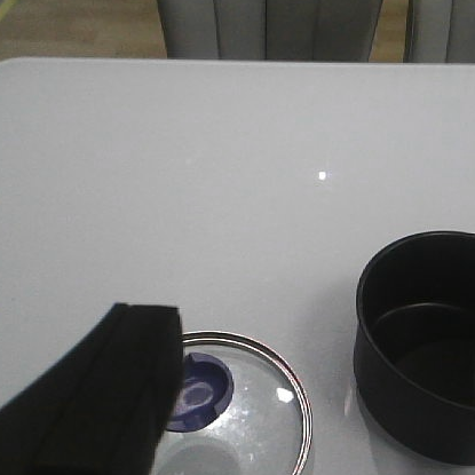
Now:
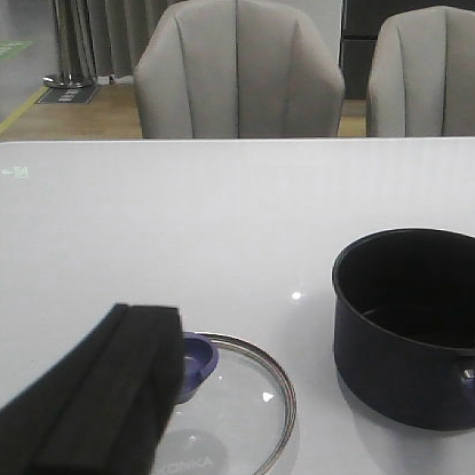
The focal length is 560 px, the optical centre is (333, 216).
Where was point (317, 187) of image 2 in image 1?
[347, 134]
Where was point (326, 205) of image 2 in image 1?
[355, 160]
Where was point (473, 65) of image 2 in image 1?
out of view
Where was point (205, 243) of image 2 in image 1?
[226, 208]
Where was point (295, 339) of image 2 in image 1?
[315, 339]
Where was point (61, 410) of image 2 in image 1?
on the gripper
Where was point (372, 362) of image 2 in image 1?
[392, 401]
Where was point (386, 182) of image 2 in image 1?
[421, 130]
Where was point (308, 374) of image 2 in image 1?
[326, 385]
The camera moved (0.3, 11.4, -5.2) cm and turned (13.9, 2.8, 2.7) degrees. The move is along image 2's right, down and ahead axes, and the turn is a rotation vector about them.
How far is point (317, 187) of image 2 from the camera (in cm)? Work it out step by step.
Same point in image 1: (347, 134)
Lens distortion: small
Without the rotation = (347, 134) rotated by (-13.9, -2.8, -2.7) degrees = (319, 271)
Parallax in y = 271 - 187 = 84 px
Pixels from centre = 271 - 216 = 55 px
Depth = (focal length · move down - pixels from centre · move ahead) / parallax = (560 · 11.4 - 55 · (-5.2)) / 84 = (6384 - (-286)) / 84 = 6670 / 84 = 79.4 cm
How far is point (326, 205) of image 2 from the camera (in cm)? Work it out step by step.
Same point in image 1: (355, 160)
Lens distortion: small
Without the rotation = (355, 160) rotated by (-13.9, -2.8, -2.7) degrees = (328, 296)
Parallax in y = 296 - 205 = 91 px
Pixels from centre = 296 - 216 = 80 px
Depth = (focal length · move down - pixels from centre · move ahead) / parallax = (560 · 11.4 - 80 · (-5.2)) / 91 = (6384 - (-416)) / 91 = 6800 / 91 = 74.7 cm
